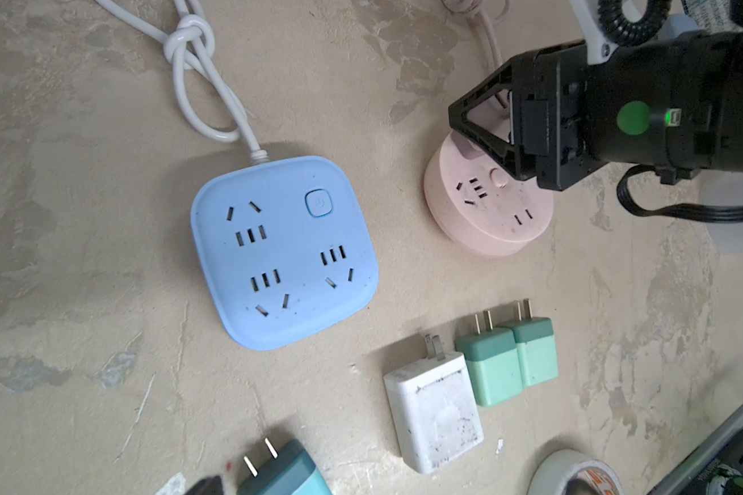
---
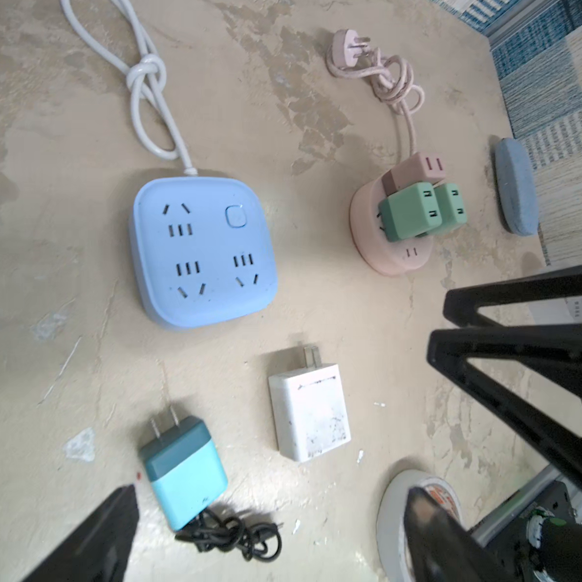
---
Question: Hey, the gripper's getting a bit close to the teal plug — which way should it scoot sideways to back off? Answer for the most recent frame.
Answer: right

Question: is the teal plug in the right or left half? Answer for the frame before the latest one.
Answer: right

